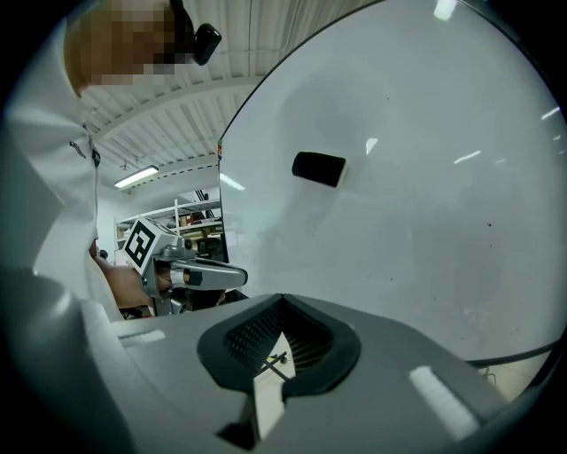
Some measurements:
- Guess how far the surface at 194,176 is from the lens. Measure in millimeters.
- 2882 mm
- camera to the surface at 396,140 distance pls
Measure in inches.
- 6.2 in
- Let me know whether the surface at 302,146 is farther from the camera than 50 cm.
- Nope
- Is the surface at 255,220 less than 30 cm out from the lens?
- Nope
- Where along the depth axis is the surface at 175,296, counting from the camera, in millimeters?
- 163 mm
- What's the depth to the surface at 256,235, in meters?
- 0.451 m
